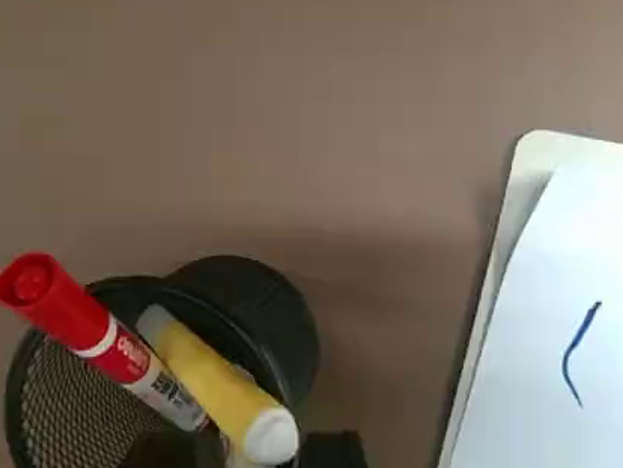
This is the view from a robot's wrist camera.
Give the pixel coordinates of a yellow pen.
x=221, y=388

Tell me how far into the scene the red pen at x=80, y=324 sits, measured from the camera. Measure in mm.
The camera is 146 mm from the red pen at x=80, y=324.

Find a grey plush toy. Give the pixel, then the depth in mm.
The camera can't see the grey plush toy from here.

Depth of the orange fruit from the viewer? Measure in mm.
I can't find the orange fruit in this picture.

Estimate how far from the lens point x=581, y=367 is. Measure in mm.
Estimated at 239 mm.

